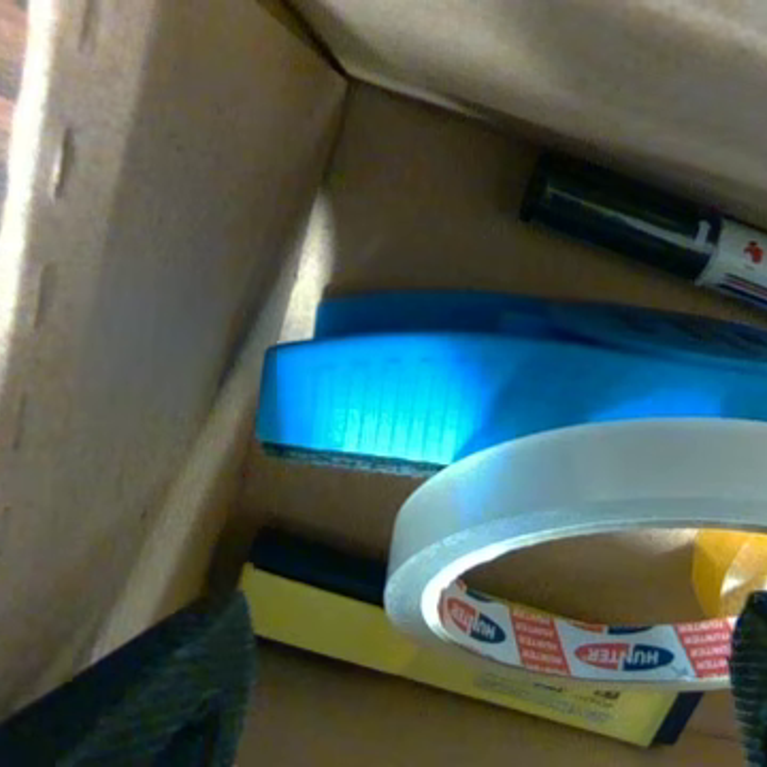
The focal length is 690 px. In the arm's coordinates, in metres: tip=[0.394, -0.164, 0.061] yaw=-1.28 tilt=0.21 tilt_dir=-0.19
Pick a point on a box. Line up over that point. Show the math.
Box: pixel (275, 152)
Where the gripper would land: (474, 589)
Gap right in the image ≈ -0.027 m
Gap up in the image ≈ 0.062 m
Image right, in the arm's axes = (cos(yaw), sin(yaw)) = (cos(-1.28), sin(-1.28)) = (0.287, -0.958)
Image up, in the arm's axes = (-sin(yaw), cos(yaw)) = (0.958, 0.287)
Move = gap right × image right + gap up × image up = -0.027 × (0.287, -0.958) + 0.062 × (0.958, 0.287) = (0.052, 0.044) m
Target = tip + move = (0.394, -0.164) + (0.052, 0.044) = (0.446, -0.120) m
Length of the move = √(0.052² + 0.044²) = 0.068 m
Lined up to begin with (within 0.02 m)? 0.068 ≥ 0.02, so no
